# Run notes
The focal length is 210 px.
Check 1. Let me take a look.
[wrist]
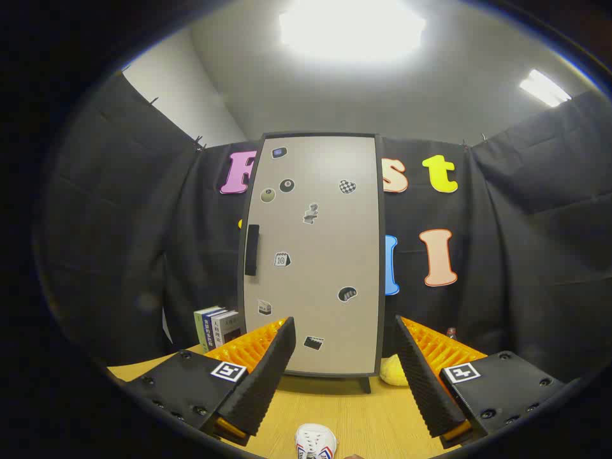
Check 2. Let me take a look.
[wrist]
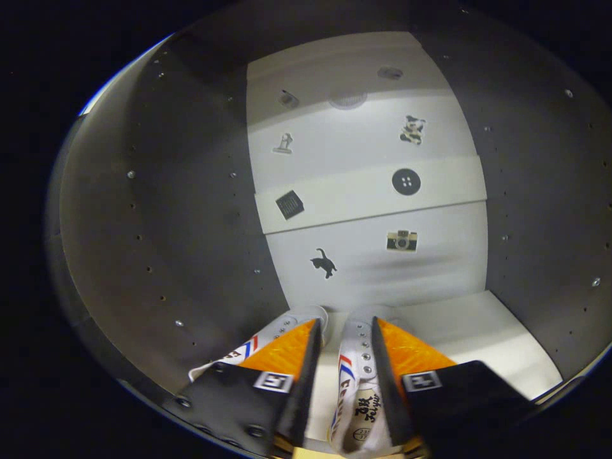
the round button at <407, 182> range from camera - 234mm
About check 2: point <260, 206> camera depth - 305mm
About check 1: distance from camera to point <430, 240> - 801mm
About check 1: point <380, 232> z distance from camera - 435mm
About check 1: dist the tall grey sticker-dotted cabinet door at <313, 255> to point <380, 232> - 157mm
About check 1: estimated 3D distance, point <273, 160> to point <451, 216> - 816mm
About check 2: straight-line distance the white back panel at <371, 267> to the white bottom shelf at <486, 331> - 180mm
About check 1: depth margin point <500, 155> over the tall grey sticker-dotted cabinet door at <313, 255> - 248mm
